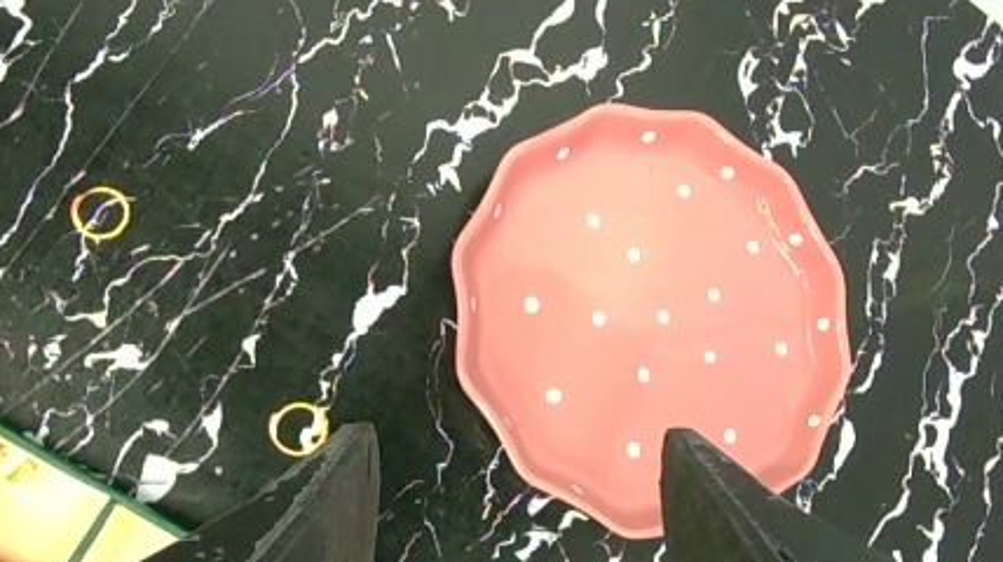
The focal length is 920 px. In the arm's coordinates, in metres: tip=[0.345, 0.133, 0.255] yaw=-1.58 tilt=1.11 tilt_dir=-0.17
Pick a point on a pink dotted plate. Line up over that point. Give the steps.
Pink dotted plate: pixel (650, 286)
Where the gripper would land: (332, 496)
Offset right in the image ≈ 0.139 m
Offset up in the image ≈ 0.095 m
Image right, in the arm's axes = (cos(yaw), sin(yaw)) = (cos(-1.58), sin(-1.58)) = (-0.009, -1.000)
Image up, in the arm's axes = (-sin(yaw), cos(yaw)) = (1.000, -0.009)
Move = offset right × image right + offset up × image up = 0.139 × (-0.009, -1.000) + 0.095 × (1.000, -0.009) = (0.094, -0.140) m
New position = tip + move = (0.345, 0.133) + (0.094, -0.140) = (0.439, -0.007) m
Distance to move = √(0.094² + (-0.140)²) = 0.169 m
Lined up before the move (within 0.02 m)? 0.169 ≥ 0.02, so no
